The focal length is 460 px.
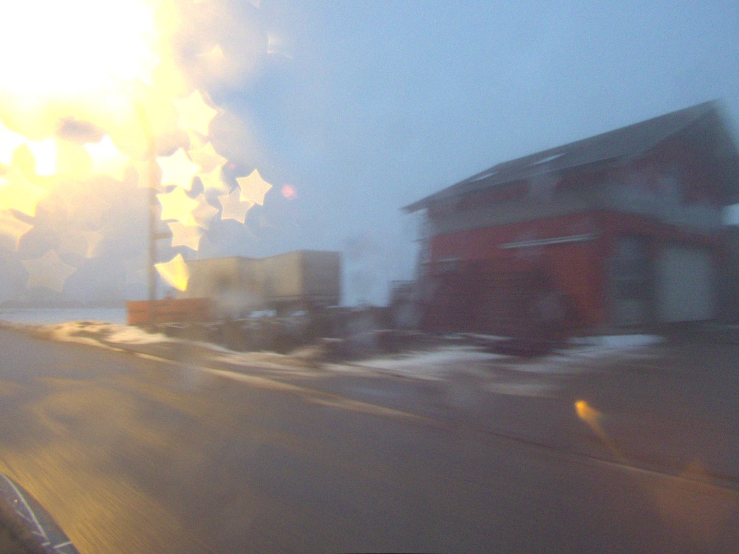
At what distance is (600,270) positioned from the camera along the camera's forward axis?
13222 mm

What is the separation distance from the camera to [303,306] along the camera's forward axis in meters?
17.5

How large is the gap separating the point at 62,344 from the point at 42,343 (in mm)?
922

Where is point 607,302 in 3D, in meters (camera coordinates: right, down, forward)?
(6.90, 0.72, 13.09)

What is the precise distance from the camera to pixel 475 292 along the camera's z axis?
38.1 feet

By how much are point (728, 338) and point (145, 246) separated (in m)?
15.9

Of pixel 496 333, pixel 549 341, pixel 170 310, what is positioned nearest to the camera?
pixel 549 341

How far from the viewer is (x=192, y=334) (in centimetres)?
1373

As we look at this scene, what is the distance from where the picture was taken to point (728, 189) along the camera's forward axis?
18.0 meters

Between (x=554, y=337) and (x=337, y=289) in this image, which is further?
(x=337, y=289)

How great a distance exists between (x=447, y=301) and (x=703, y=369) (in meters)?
6.12

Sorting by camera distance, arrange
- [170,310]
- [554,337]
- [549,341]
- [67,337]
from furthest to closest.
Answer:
[170,310], [67,337], [554,337], [549,341]

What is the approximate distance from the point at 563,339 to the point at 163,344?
9537 mm

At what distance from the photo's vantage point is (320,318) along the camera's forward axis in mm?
17086

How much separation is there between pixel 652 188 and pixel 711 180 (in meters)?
4.89

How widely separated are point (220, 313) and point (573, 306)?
1087cm

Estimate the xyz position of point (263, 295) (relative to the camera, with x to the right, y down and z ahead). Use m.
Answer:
(-4.24, 0.72, 18.73)

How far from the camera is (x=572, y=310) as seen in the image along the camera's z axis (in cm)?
1032

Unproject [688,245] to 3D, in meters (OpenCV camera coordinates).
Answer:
(11.88, -1.12, 16.63)

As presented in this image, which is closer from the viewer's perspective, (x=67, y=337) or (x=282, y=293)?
(x=67, y=337)

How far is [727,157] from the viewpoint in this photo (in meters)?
16.5

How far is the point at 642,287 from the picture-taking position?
15104mm

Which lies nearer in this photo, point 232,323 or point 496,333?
point 496,333
